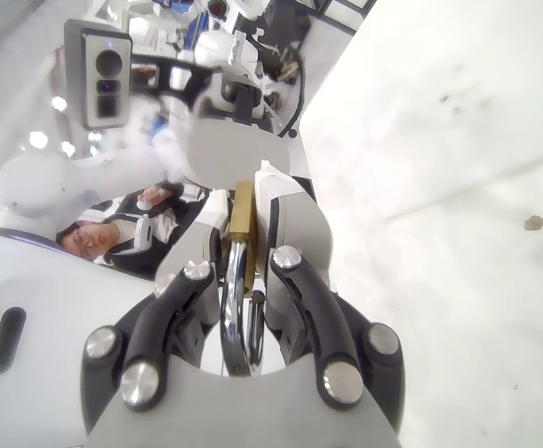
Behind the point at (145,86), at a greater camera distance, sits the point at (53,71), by 143.1 in.
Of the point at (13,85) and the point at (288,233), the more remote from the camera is the point at (13,85).
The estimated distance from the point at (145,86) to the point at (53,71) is 218.6 in.
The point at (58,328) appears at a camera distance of 11.9 in.
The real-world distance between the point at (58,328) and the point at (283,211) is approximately 14.0 in.
